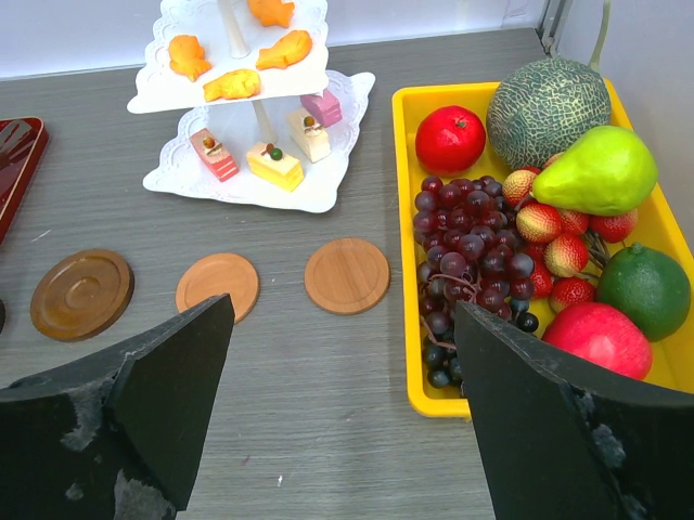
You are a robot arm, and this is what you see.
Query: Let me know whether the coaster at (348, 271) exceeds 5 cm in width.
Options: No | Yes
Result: Yes
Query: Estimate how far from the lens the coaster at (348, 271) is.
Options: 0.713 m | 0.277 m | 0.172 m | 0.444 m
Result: 0.444 m
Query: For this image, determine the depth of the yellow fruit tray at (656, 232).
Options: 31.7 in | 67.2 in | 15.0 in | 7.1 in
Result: 15.0 in
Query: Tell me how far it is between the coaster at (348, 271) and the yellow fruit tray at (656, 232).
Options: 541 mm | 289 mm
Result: 289 mm
